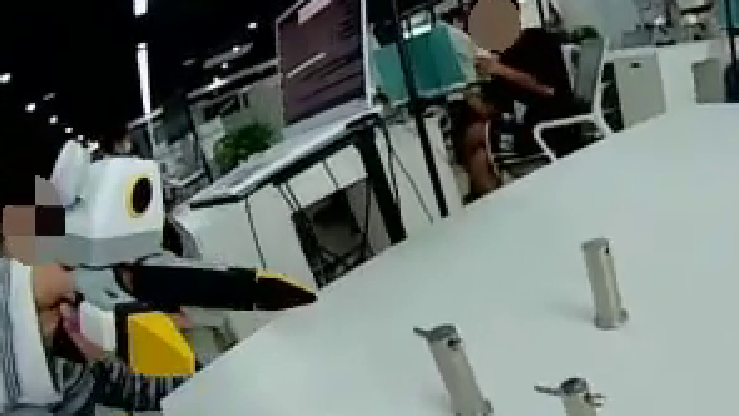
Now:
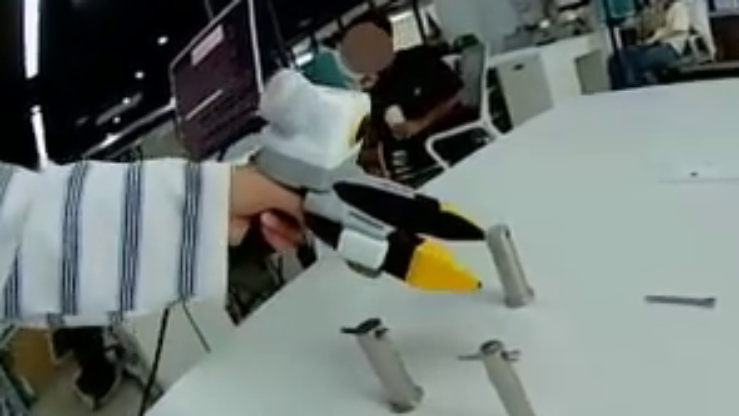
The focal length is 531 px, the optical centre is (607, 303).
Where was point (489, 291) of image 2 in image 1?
[579, 307]
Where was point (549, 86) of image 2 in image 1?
[664, 89]
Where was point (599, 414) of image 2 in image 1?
out of view
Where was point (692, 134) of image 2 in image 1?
out of view
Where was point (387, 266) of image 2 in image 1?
moved
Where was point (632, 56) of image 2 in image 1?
out of view
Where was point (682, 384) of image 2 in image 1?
out of view
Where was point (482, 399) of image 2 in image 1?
out of view
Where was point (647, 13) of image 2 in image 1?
out of view
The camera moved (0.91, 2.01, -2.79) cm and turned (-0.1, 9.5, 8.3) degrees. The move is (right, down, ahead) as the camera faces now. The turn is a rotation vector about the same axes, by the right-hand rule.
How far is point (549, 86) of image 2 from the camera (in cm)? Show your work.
Match in image 1: (664, 89)
Lens distortion: too large to triangulate
Depth by eye ≈ 343.4 cm
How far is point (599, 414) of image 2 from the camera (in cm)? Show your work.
Match in image 1: out of view, so can't triangulate
Depth by eye ≈ 29.3 cm
